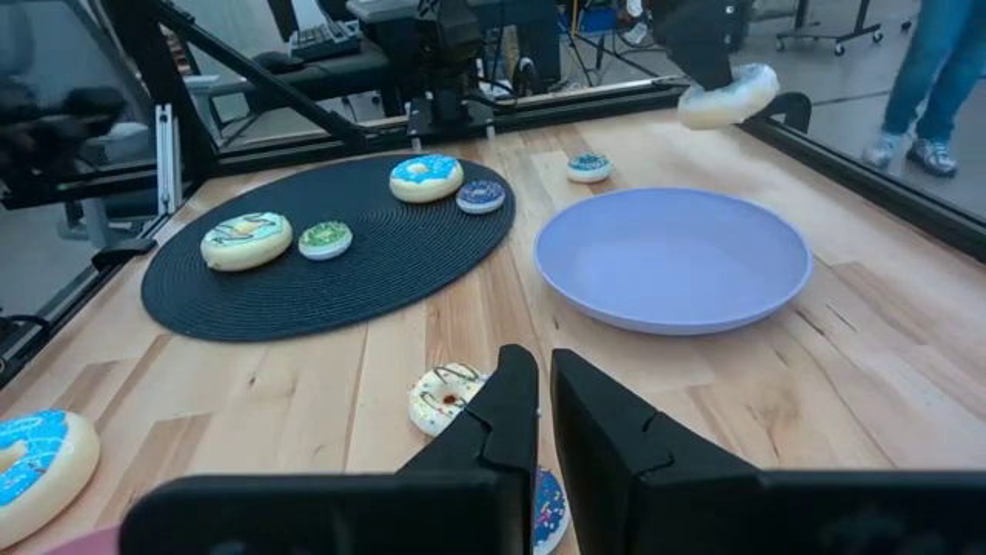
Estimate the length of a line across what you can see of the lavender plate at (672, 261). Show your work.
Actual size ≈ 18.7 cm
Opposite edges: (536, 261), (811, 261)
Size in the image = 811 - 536 = 275 px
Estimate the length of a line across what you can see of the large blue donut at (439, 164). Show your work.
Actual size ≈ 7.4 cm
Opposite edges: (391, 174), (457, 163)
Size in the image = √((457 - 391)² + (174 - 163)²) = 67 px
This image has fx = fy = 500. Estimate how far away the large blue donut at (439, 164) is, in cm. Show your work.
Distance from the camera = focal length × actual size / size in the image = 500 × 7.4 / 67 = 55.2 cm
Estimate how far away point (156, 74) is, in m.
0.63
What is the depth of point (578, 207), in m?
0.45
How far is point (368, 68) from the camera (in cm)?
101.0
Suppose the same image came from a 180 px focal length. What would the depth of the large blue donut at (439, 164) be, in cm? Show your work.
Distance from the camera = focal length × actual size / size in the image = 180 × 7.4 / 67 = 19.9 cm
